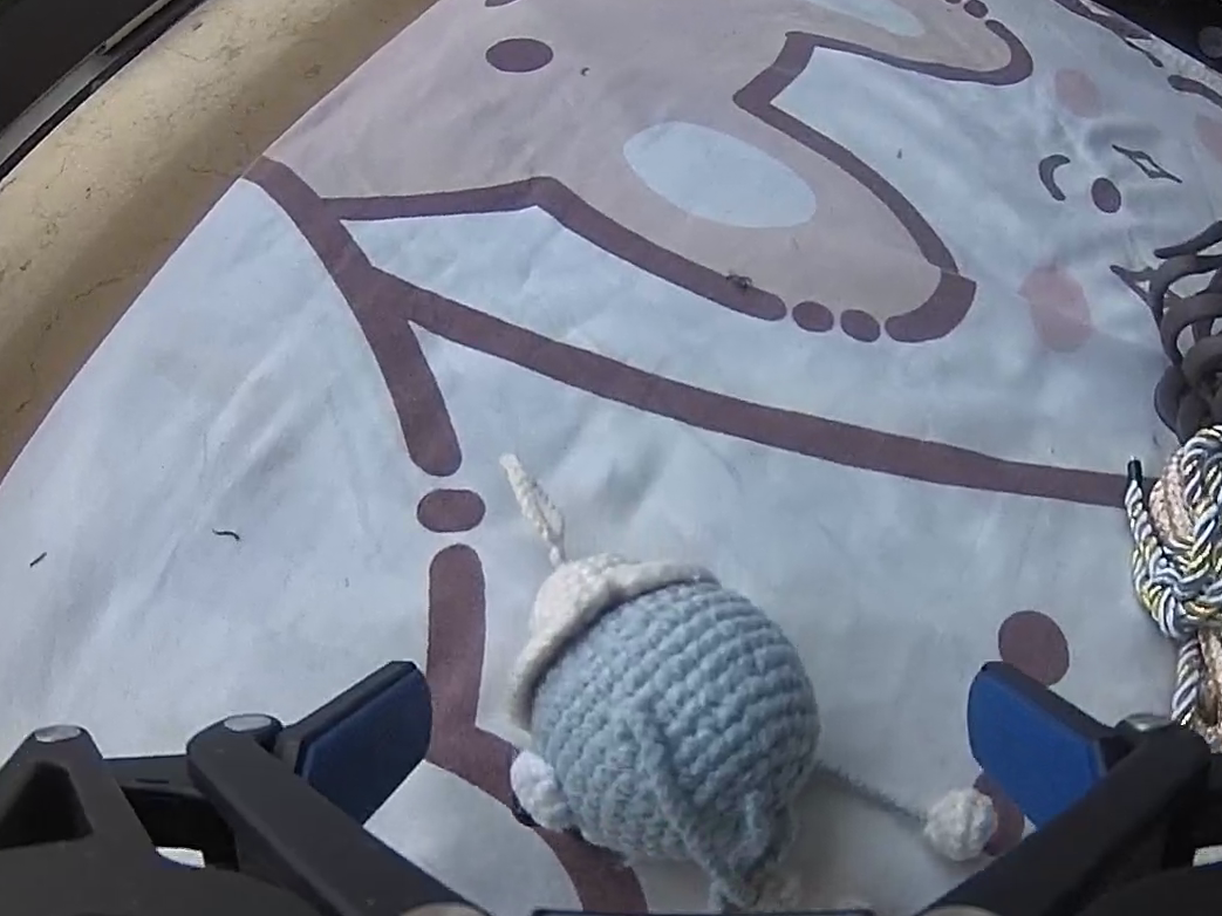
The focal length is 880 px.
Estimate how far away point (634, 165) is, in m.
0.270
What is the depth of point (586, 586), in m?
0.149
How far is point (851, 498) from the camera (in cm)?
21.9
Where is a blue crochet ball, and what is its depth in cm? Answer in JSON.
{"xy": [669, 717], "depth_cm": 13.2}
